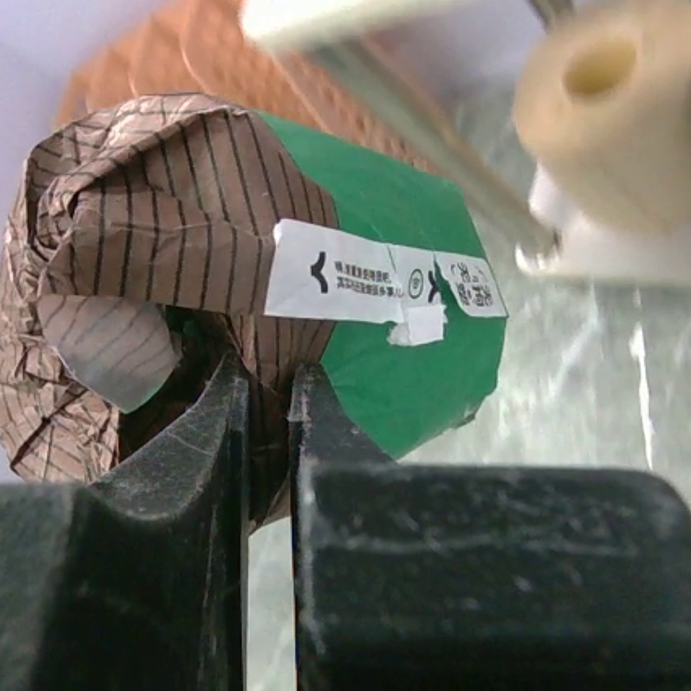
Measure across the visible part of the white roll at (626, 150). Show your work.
Actual size ≈ 14.7 cm
Edge pixels: (597, 0), (642, 233)
Size in the image = sqrt((642 - 597)^2 + (233 - 0)^2) = 237 px
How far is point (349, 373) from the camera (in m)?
0.146
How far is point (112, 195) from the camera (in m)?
0.114
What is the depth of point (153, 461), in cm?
7.9
